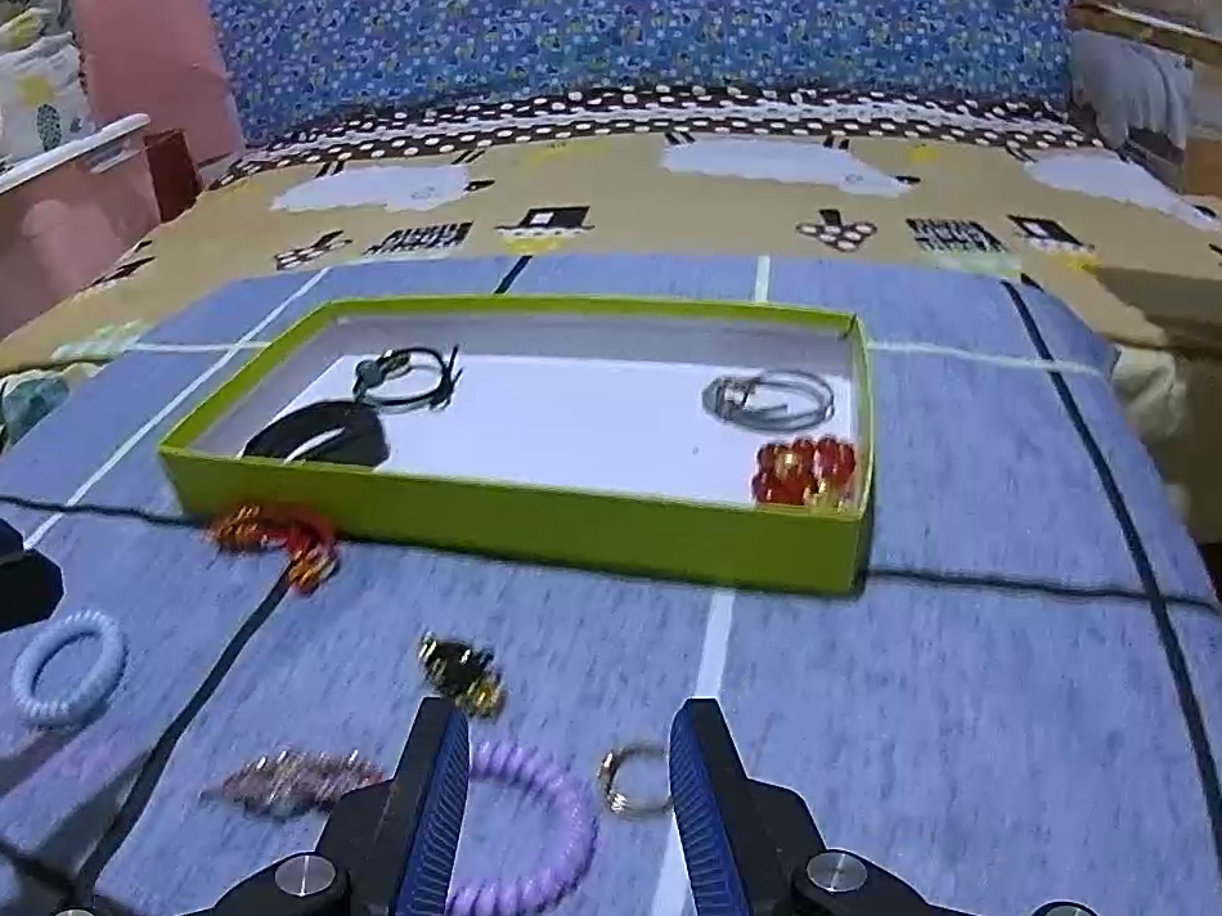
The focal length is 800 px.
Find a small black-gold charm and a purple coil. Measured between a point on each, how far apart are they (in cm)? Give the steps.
Small black-gold charm: pixel (465, 674), depth: about 22.6 cm
Purple coil: pixel (472, 901), depth: about 17.5 cm
Difference across the image: about 4.7 cm
Depth difference = 22.6 - 17.5 = 5.1 cm
Distance = sqrt(difference across the image^2 + depth difference^2) = sqrt(4.7^2 + 5.1^2) = 6.9 cm
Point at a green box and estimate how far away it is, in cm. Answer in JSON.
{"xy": [744, 540], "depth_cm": 24.0}
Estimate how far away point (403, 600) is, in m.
0.26
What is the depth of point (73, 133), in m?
0.97
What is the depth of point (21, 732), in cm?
22.7
